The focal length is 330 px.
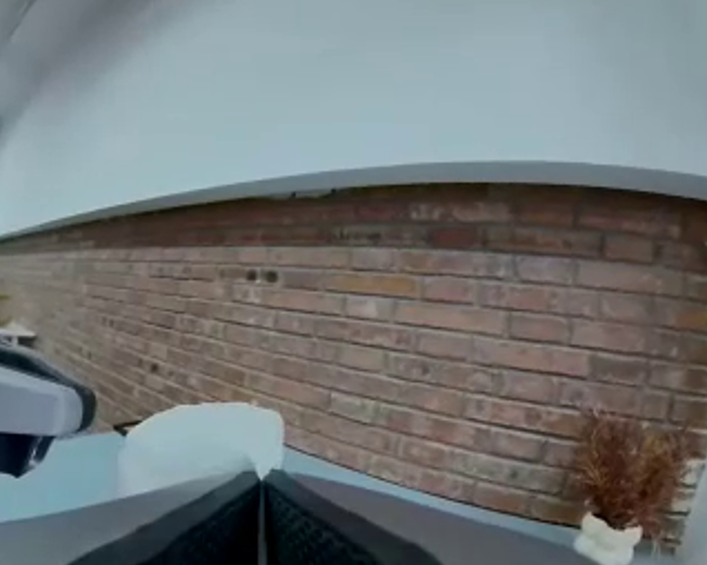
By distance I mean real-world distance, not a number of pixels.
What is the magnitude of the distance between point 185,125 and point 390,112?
2.255 ft

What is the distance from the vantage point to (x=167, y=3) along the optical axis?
3.961ft

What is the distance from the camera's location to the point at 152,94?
3.578 ft

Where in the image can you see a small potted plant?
(628, 490)

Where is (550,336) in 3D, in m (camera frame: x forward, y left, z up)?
(0.665, -0.403, -0.103)

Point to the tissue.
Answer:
(196, 437)

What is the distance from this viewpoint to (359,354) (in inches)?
31.25

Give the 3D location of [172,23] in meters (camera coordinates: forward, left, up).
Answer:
(1.141, 0.716, 1.172)

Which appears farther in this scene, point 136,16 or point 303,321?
point 136,16

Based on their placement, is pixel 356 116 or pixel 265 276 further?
pixel 265 276

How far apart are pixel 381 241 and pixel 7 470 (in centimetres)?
78.8

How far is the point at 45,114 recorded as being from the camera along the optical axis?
66.80 inches

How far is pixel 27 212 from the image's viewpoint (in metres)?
1.51

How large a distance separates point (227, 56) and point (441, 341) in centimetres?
106.7

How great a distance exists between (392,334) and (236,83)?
85.4 cm

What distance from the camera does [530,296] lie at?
2.271 feet

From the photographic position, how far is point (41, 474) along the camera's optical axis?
0.36m

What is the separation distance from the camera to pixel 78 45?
167.7cm
